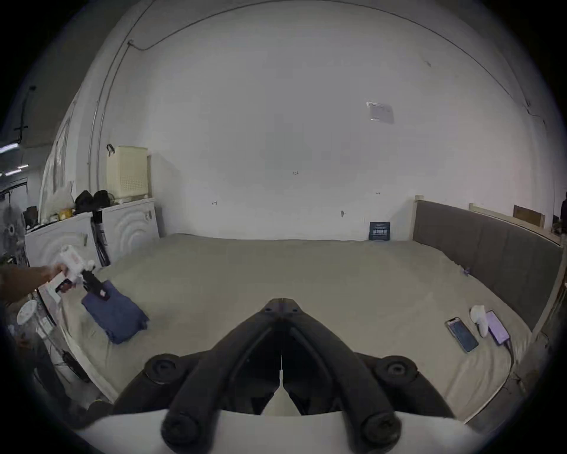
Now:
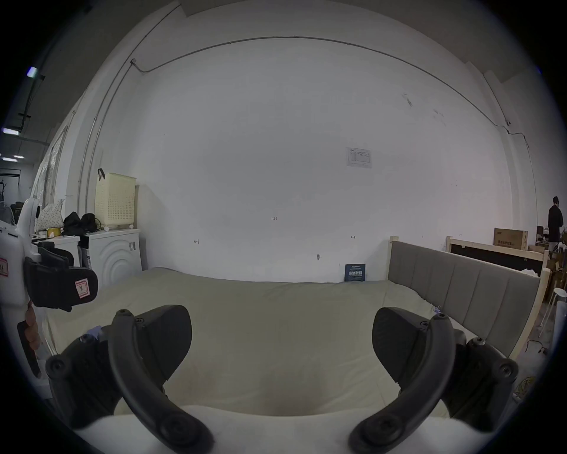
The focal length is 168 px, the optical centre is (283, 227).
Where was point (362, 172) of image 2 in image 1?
[385, 127]
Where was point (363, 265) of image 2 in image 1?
[388, 224]
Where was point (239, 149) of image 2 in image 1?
[255, 106]
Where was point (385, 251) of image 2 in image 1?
[410, 210]
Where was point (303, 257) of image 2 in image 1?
[327, 213]
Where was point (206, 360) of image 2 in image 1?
[229, 320]
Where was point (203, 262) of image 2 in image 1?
[222, 224]
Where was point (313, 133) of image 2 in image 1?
[332, 87]
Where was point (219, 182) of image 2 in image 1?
[235, 140]
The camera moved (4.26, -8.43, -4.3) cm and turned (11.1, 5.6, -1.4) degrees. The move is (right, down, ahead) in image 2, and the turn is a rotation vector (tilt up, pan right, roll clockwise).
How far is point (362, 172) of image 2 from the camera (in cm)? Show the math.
Match in image 1: (385, 127)
Lens distortion: too large to triangulate
Depth ≈ 120.2 cm
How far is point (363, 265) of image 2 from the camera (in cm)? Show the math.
Match in image 1: (388, 224)
Lens distortion: too large to triangulate
Depth ≈ 122.7 cm
